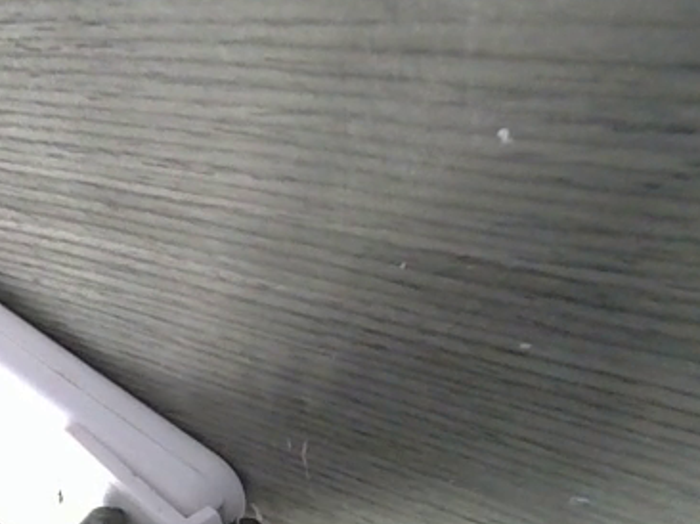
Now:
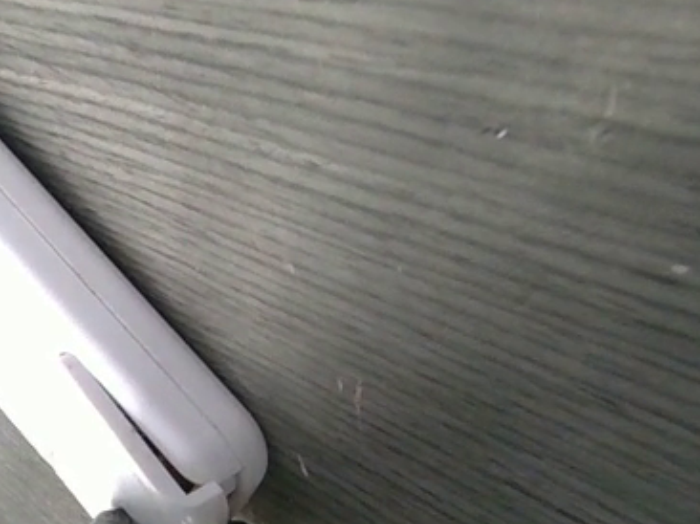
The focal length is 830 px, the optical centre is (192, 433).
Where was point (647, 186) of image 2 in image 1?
[498, 297]
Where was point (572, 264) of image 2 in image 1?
[456, 347]
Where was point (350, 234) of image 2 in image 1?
[295, 334]
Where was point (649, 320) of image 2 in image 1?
[509, 379]
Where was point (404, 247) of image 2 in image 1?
[337, 341]
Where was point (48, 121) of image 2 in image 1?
[25, 256]
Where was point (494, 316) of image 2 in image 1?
[406, 384]
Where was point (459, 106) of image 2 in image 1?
[372, 249]
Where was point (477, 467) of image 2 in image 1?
[401, 494]
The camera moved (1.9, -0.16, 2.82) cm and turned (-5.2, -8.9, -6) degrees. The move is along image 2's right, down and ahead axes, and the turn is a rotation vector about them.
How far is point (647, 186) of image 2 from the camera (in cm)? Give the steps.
Match in image 1: (498, 297)
Lens distortion: small
With the camera's turn undone = (498, 297) rotated by (5.2, 8.9, 6) degrees = (680, 248)
Shift in y = 248 - 186 = 62 px
Pixels from centre = 248 - 433 = -185 px
Depth = (focal length * move down - pixels from centre * move ahead) / shift = (830 * (-0.16) - (-185) * 2.82) / 62 = (-132.8 - (-521.7)) / 62 = 388.9 / 62 = 6.3 cm
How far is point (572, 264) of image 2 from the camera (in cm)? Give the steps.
Match in image 1: (456, 347)
Lens distortion: small
With the camera's turn undone = (456, 347) rotated by (5.2, 8.9, 6) degrees = (624, 299)
Shift in x = 624 - 572 = 52 px
Pixels from centre = 624 - 192 = 432 px
Depth = (focal length * move right - pixels from centre * move ahead) / shift = (830 * 1.9 - 432 * 2.82) / 52 = (1577 - 1218.24) / 52 = 358.76 / 52 = 6.9 cm
